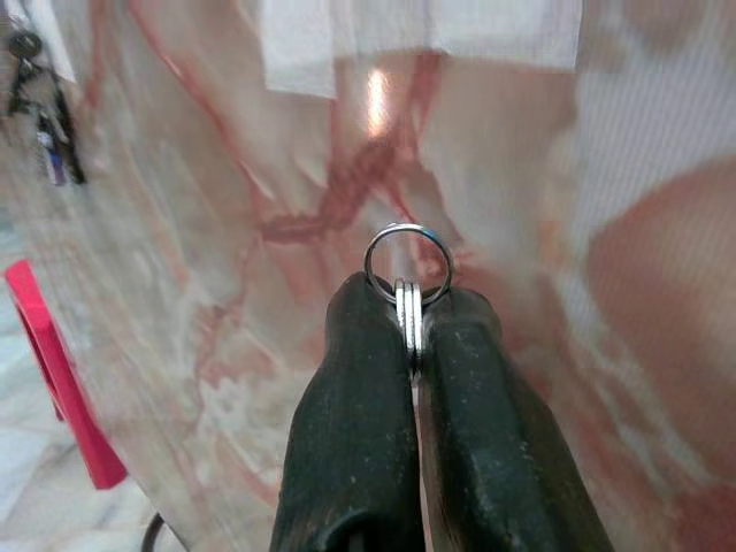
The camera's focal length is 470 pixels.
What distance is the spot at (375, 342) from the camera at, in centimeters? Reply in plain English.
In this image, the depth of the spot at (375, 342) is roughly 7.3 centimeters.

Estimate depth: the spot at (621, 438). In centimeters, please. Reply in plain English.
Along the camera's viewing axis, the spot at (621, 438) is 11.7 centimeters out.

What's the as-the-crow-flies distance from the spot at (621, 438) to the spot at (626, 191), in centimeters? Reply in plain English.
Going straight from the spot at (621, 438) to the spot at (626, 191) covers 6.3 centimeters.

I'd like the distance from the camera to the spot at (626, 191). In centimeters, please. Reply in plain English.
In camera coordinates, the spot at (626, 191) has a depth of 9.4 centimeters.

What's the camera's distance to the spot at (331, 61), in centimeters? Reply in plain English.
In this image, the depth of the spot at (331, 61) is roughly 13.4 centimeters.

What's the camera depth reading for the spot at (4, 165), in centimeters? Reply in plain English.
The z-distance from the camera to the spot at (4, 165) is 51.4 centimeters.

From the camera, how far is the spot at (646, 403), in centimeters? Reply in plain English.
In camera coordinates, the spot at (646, 403) has a depth of 10.9 centimeters.

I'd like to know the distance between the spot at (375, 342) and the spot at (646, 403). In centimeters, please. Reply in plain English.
distance from the spot at (375, 342) to the spot at (646, 403) is roughly 7.5 centimeters

